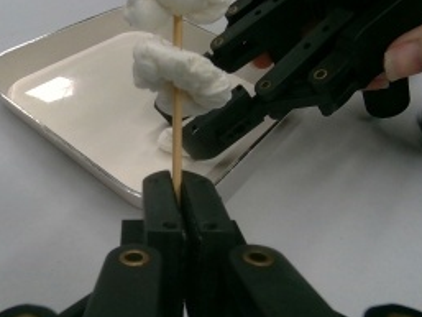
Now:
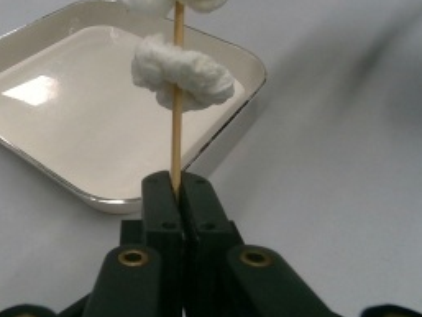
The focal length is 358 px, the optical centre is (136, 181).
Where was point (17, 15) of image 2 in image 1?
[60, 16]
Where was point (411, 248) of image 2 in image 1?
out of view
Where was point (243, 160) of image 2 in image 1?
[277, 171]
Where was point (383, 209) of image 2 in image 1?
[413, 230]
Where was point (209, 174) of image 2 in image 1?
[244, 180]
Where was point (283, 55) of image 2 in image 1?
hidden
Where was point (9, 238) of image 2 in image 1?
[49, 224]
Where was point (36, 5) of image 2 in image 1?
[79, 8]
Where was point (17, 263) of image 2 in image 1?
[57, 248]
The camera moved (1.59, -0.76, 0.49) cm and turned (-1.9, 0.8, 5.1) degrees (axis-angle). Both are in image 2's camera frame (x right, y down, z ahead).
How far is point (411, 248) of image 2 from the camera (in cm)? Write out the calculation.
In image 1: out of view, so can't triangulate
Depth by eye ≈ 15.9 cm
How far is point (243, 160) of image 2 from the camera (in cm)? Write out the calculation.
In image 1: (277, 171)
Lens distortion: small
With the camera's turn undone = (277, 171) rotated by (1.9, -0.8, -5.1) degrees = (270, 147)
Parallax in x = 270 - 243 = 27 px
Pixels from centre = 270 - 136 = 134 px
Depth = (focal length * move right - pixels from centre * move ahead) / parallax = (358 * 1.59 - 134 * 0.49) / 27 = (569.22 - 65.66) / 27 = 503.56 / 27 = 18.7 cm
